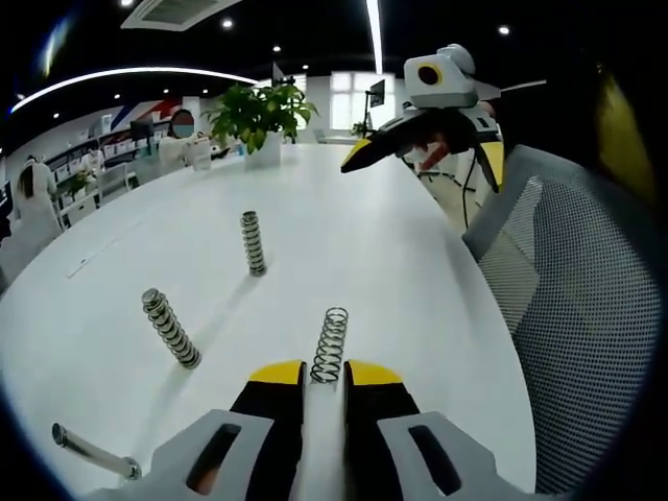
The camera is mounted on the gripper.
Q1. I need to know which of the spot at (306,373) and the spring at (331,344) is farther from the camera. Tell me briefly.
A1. Looks like the spring at (331,344).

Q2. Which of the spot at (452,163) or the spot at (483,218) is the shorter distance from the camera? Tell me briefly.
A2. It's the spot at (483,218).

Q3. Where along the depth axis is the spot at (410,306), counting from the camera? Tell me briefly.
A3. 166 millimetres from the camera.

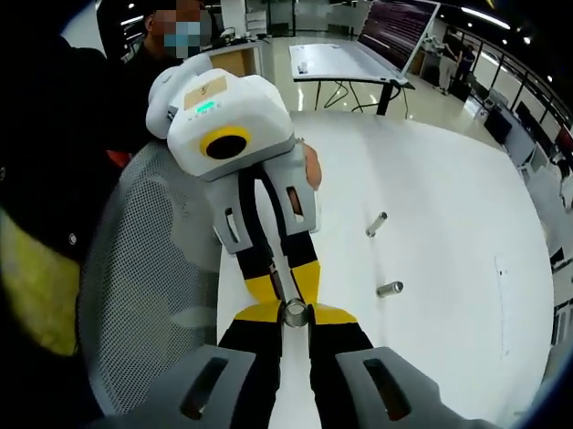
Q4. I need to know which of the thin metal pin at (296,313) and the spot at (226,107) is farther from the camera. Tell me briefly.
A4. Looks like the thin metal pin at (296,313).

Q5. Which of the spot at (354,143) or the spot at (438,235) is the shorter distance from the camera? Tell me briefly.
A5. It's the spot at (438,235).

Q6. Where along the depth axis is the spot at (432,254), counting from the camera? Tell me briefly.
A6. 259 millimetres from the camera.

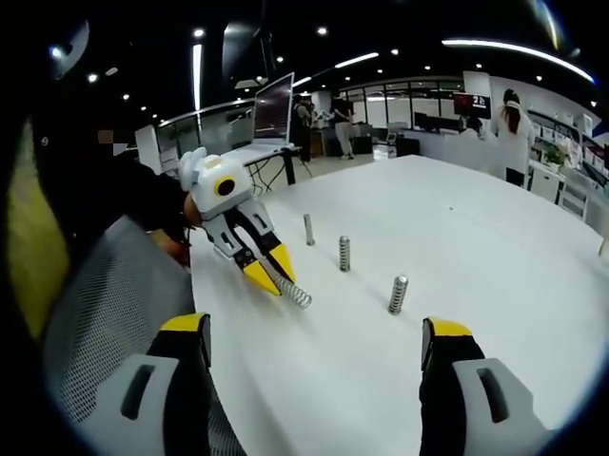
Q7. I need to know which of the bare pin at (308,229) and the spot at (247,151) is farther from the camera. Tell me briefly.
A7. Looks like the spot at (247,151).

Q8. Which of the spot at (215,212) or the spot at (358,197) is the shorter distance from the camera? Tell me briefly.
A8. It's the spot at (215,212).

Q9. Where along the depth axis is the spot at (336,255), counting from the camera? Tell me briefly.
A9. 340 millimetres from the camera.

